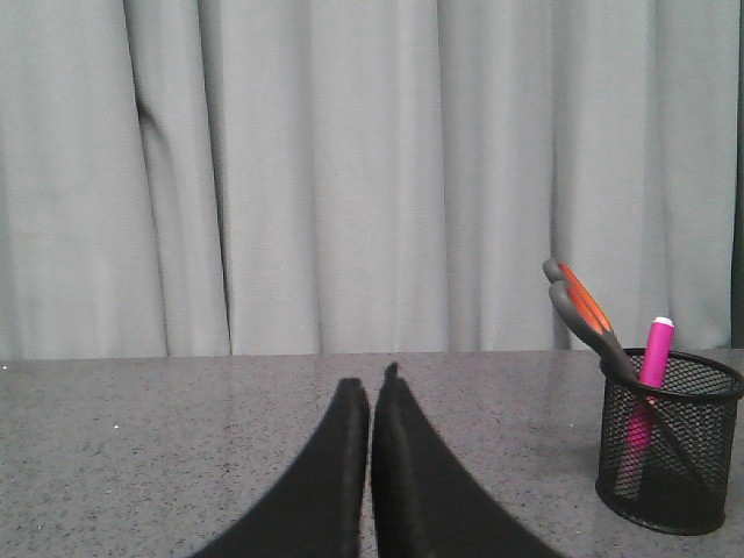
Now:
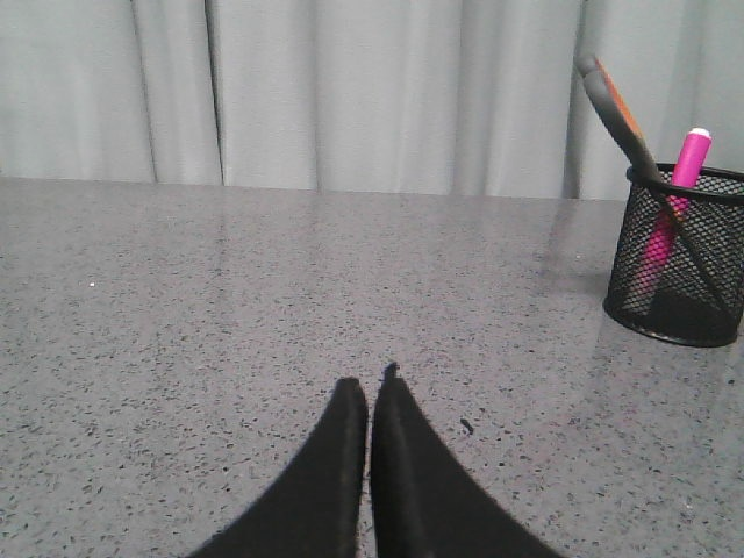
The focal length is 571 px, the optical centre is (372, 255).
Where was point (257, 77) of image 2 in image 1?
[263, 256]
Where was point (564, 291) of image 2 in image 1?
[558, 470]
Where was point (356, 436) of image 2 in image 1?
on the gripper
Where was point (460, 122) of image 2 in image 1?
[451, 284]
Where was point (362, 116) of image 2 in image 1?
[359, 283]
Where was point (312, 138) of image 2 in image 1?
[313, 306]
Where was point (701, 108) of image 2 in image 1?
[675, 259]
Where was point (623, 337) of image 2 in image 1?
[615, 527]
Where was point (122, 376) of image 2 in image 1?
out of view
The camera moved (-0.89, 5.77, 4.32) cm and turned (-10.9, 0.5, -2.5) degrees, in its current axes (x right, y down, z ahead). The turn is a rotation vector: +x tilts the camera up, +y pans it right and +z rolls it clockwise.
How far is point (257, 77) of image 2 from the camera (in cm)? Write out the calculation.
In image 1: (263, 256)
Lens distortion: small
Without the rotation = (263, 256) rotated by (10.9, -0.5, 2.5) degrees = (258, 141)
Parallax in y = 141 - 77 = 64 px
Pixels from centre = 141 - 255 = -114 px
Depth = (focal length · move down - pixels from centre · move ahead) / parallax = (571 · 5.77 - (-114) · 4.32) / 64 = (3294.67 - (-492.48)) / 64 = 3787.15 / 64 = 59.2 cm
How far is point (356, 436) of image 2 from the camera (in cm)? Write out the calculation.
In image 1: it moves with the camera, so can't triangulate
Depth by eye ≈ 8.8 cm
